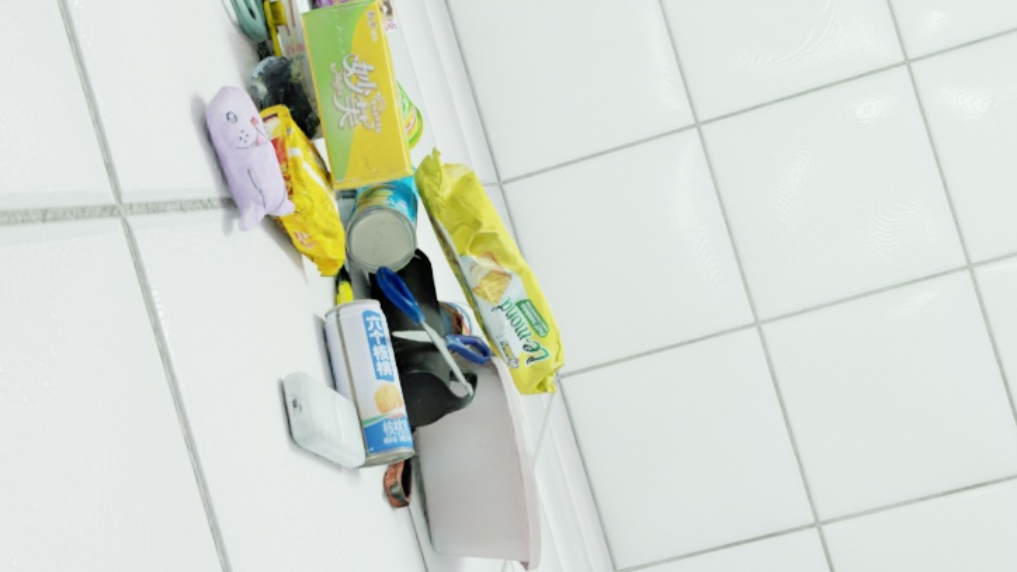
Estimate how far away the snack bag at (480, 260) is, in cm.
131.7
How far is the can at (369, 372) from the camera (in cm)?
108.8
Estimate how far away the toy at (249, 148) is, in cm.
95.2
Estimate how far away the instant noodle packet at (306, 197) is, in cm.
107.8
